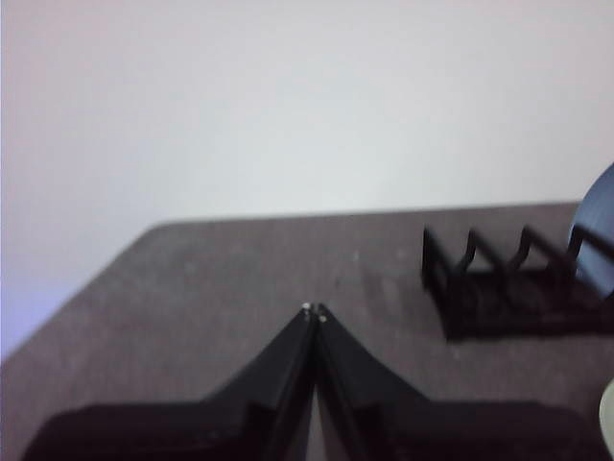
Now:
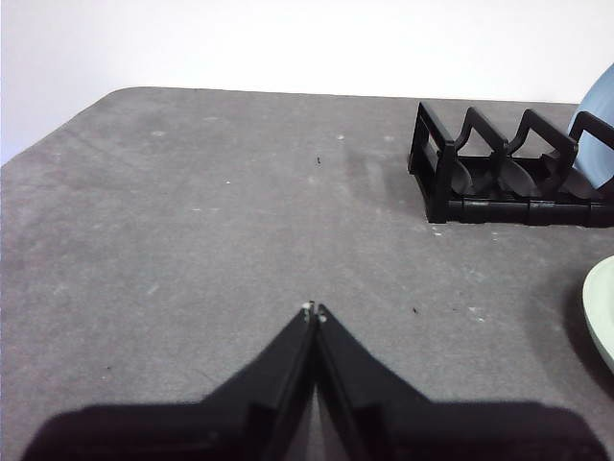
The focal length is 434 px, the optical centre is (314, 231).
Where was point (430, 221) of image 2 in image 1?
[447, 338]
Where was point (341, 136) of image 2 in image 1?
[356, 256]
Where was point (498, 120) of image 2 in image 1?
[502, 230]
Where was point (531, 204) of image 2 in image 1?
[542, 319]
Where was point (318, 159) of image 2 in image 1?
[337, 282]
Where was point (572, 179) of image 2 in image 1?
[578, 290]
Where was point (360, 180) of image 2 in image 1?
[377, 301]
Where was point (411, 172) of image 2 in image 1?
[424, 287]
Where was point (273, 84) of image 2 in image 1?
[291, 208]
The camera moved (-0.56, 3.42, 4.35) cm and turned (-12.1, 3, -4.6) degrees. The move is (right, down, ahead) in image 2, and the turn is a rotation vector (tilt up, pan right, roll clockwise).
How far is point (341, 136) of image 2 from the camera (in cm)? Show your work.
Match in image 1: (356, 256)
Lens distortion: small
Without the rotation = (356, 256) rotated by (12.1, -3, 4.6) degrees = (335, 166)
Shift in y = 166 − 136 = 30 px
Pixels from centre = 166 − 231 = -65 px
Depth = (focal length × move down − pixels from centre × move ahead) ÷ shift = (434 × 3.42 − (-65) × 4.35) ÷ 30 = (1484.28 − (-282.75)) ÷ 30 = 1767.03 ÷ 30 = 58.9 cm
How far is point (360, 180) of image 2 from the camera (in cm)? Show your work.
Match in image 1: (377, 301)
Lens distortion: small
Without the rotation = (377, 301) rotated by (12.1, -3, 4.6) degrees = (351, 212)
Shift in y = 212 − 180 = 32 px
Pixels from centre = 212 − 231 = -19 px
Depth = (focal length × move down − pixels from centre × move ahead) ÷ shift = (434 × 3.42 − (-19) × 4.35) ÷ 32 = (1484.28 − (-82.65)) ÷ 32 = 1566.93 ÷ 32 = 49.0 cm
